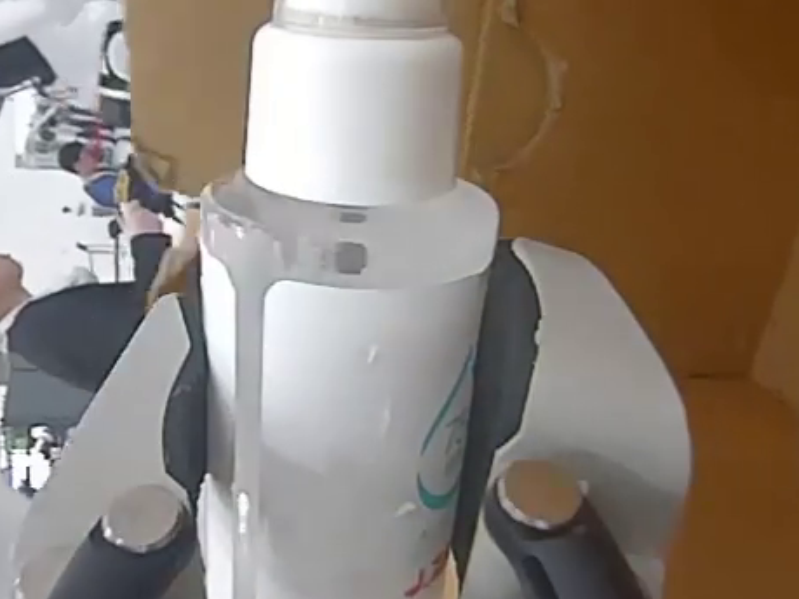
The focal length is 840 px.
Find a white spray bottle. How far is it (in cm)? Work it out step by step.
Position in the image: (347, 249)
Edge pixels: (203, 262), (487, 265)
Size in the image = √((487 − 203)² + (265 − 262)²) = 284 px
Actual size ≈ 3.6 cm
Distance from the camera = focal length × actual size ÷ size in the image = 840 × 3.6 ÷ 284 = 10.6 cm
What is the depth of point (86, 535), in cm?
8.8
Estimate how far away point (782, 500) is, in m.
0.266
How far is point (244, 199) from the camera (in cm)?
10.7
